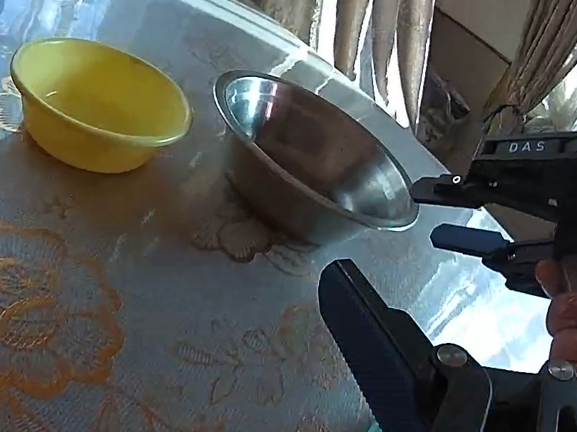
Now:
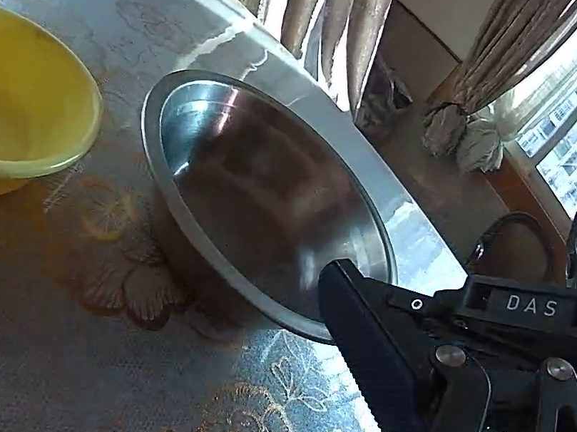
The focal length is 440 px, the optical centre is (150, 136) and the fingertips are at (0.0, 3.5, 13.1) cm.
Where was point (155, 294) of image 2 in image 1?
[243, 239]
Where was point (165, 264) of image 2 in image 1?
[250, 216]
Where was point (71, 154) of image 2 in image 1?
[177, 133]
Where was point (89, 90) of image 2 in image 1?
[178, 95]
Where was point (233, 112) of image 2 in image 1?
[276, 101]
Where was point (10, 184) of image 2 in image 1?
[132, 160]
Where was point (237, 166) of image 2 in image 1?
[286, 139]
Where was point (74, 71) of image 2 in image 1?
[165, 85]
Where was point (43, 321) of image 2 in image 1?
[162, 253]
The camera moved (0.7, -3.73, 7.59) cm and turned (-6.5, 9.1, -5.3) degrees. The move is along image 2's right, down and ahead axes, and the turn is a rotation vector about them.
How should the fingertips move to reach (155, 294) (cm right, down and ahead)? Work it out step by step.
Same point in image 1: (243, 239)
Lens distortion: small
Corrected for the turn = (243, 239) rotated by (6.5, -9.1, 5.3) degrees = (163, 191)
Parallax in y = 191 - 294 = -103 px
Pixels from centre = 191 - 136 = 55 px
Depth = (focal length * move down - pixels from centre * move ahead) / parallax = (440 * (-3.73) - 55 * 7.59) / (-103) = (-1641.2 - 417.45) / (-103) = -2058.65 / (-103) = 20.0 cm
Right of the camera ≈ 0.3 cm
Down from the camera ≈ 7.5 cm
Offset = (right, down, depth) - fingertips = (0.3, 7.5, 20.0) - (0.0, 3.5, 13.1) = (0.3, 4.0, 6.9) cm
Between the fingers? no
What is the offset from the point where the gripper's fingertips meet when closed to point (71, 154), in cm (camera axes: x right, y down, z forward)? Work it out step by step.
Same point in image 1: (177, 133)
Lens distortion: small
Corrected for the turn = (177, 133) rotated by (6.5, -9.1, 5.3) degrees = (109, 82)
Parallax in y = 82 - 154 = -72 px
Pixels from centre = 82 - 136 = -54 px
Depth = (focal length * move down - pixels from centre * move ahead) / parallax = (440 * (-3.73) - (-54) * 7.59) / (-72) = (-1641.2 - (-409.86)) / (-72) = -1231.34 / (-72) = 17.1 cm
Right of the camera = (x - centre x) * depth / focal length = (71 - 150) * 17.1 / 440 = -3.1 cm
Down from the camera = (y - centre y) * depth / focal length = (154 - 136) * 17.1 / 440 = 0.7 cm
Offset = (right, down, depth) - fingertips = (-3.1, 0.7, 17.1) - (0.0, 3.5, 13.1) = (-3.1, -2.8, 4.0) cm
Between the fingers? no
